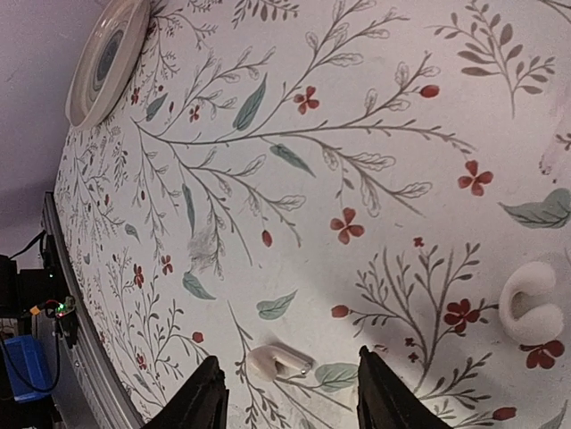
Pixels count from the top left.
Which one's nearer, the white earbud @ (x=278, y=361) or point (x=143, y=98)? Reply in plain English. Of point (x=143, y=98) and the white earbud @ (x=278, y=361), the one nearer the lens is the white earbud @ (x=278, y=361).
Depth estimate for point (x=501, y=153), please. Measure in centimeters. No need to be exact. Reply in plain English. Relative to the camera, point (x=501, y=153) sits at a depth of 9 centimeters.
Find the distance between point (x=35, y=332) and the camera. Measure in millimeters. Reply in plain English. Point (x=35, y=332) appears at a camera distance of 570 millimeters.
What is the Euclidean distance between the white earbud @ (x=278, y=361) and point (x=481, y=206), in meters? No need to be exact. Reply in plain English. The white earbud @ (x=278, y=361) and point (x=481, y=206) are 0.11 meters apart.
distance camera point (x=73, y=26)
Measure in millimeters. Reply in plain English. From the viewpoint of this photo, point (x=73, y=26) is 355 millimeters away.
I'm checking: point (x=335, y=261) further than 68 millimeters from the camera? yes
